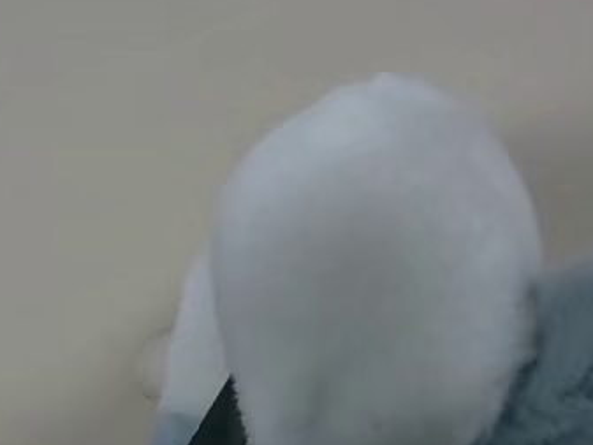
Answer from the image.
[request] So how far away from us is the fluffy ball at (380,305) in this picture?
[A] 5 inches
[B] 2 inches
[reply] B
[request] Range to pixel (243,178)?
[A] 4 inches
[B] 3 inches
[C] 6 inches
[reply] B
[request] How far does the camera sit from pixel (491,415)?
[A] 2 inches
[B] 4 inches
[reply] A
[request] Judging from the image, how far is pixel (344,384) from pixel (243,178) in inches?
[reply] 1 inch.
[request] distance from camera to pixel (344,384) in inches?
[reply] 2 inches.
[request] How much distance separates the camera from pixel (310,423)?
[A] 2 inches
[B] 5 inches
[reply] A
